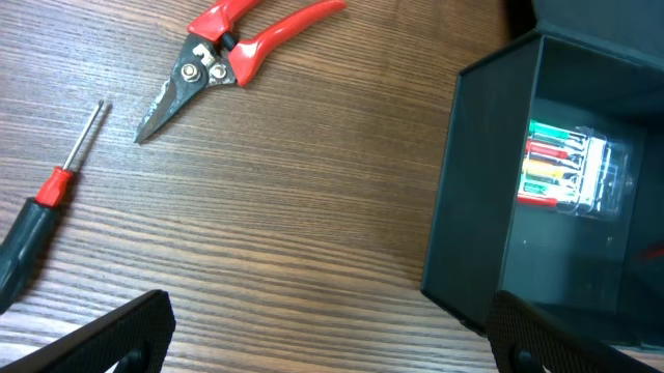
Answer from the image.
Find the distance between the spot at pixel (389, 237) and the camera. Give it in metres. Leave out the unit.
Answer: 0.262
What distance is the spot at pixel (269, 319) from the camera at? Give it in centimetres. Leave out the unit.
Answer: 24.6
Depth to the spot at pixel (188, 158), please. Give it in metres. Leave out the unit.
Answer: 0.232
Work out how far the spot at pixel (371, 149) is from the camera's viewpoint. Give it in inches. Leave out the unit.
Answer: 10.1
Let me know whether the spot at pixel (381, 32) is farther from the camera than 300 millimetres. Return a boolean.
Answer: False
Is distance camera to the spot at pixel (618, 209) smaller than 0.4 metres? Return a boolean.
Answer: True
